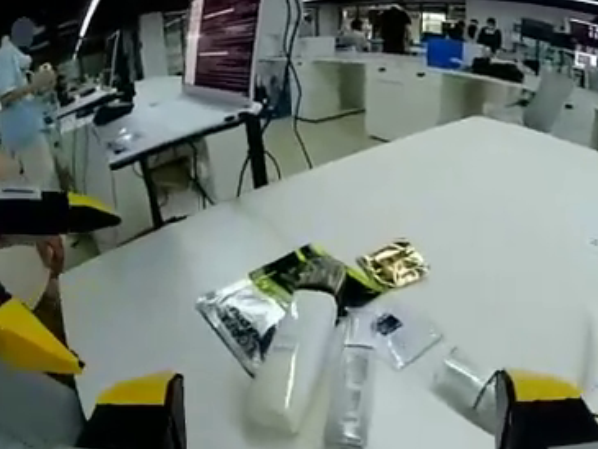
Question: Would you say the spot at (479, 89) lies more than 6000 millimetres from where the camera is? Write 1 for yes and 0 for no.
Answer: 0

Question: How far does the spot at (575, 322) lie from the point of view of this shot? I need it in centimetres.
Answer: 26.1 centimetres

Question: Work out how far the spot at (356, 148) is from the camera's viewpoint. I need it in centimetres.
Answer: 294.0 centimetres

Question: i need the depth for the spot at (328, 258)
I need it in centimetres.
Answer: 40.7 centimetres

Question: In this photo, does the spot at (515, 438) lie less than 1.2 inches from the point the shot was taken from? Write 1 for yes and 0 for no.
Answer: 0

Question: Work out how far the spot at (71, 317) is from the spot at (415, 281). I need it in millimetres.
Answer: 407 millimetres

